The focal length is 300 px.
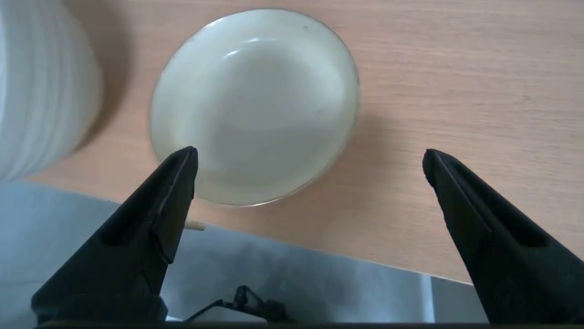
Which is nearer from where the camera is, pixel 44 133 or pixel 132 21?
pixel 44 133

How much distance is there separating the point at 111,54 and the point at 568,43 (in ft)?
1.153

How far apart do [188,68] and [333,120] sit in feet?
0.373

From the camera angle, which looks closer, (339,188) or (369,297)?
(339,188)

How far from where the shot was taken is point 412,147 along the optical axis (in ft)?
0.634

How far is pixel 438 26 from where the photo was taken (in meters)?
0.208

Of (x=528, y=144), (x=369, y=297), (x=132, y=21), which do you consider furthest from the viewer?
(x=369, y=297)

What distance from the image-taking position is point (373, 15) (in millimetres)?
221

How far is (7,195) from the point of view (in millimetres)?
545

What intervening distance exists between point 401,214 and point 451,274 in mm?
43

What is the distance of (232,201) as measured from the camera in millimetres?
185

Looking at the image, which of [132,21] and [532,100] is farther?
[132,21]

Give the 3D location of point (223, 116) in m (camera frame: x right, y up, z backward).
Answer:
(-0.051, 0.036, -0.222)

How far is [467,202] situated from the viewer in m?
0.090

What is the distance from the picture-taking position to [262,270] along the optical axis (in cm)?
94.4

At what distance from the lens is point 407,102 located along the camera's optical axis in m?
0.201

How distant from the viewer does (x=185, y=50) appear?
0.214m

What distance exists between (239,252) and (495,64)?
35.63 inches

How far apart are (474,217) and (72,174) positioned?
296mm

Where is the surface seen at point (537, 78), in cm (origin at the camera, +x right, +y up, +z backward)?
(15.5, 5.5, -18.7)

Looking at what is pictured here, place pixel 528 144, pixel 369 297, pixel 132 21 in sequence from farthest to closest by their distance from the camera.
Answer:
pixel 369 297 > pixel 132 21 > pixel 528 144

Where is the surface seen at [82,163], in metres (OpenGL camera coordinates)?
(-0.181, 0.001, -0.255)

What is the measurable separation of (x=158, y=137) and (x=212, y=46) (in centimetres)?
8.0
